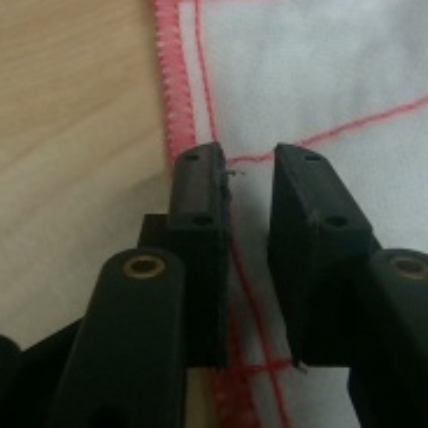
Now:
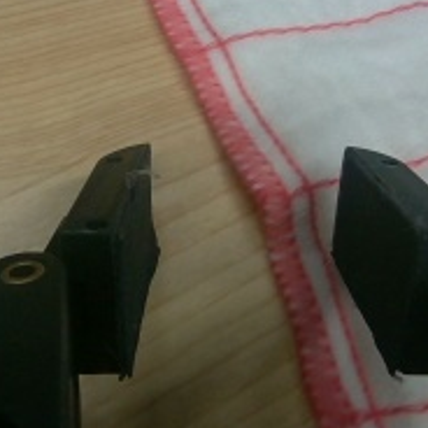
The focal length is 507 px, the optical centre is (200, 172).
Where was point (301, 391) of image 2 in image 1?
hidden
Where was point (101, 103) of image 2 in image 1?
[119, 48]
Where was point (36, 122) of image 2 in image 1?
[62, 71]
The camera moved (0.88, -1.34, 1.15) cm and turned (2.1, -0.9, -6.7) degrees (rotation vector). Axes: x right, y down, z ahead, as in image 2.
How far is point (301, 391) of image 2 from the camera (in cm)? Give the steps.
Same point in image 1: hidden, so can't triangulate
Depth by eye ≈ 9.8 cm
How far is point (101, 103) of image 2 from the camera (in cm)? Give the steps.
Same point in image 1: (119, 48)
Lens distortion: small
Corrected for the turn = (119, 48) rotated by (-2.1, 0.9, 6.7) degrees = (142, 60)
Shift in y = 60 - 103 = -43 px
Pixels from centre = 60 - 172 = -112 px
Depth = (focal length * move down - pixels from centre * move ahead) / shift = (507 * (-1.34) - (-112) * 1.15) / (-43) = (-679.38 - (-128.8)) / (-43) = -550.58 / (-43) = 12.8 cm
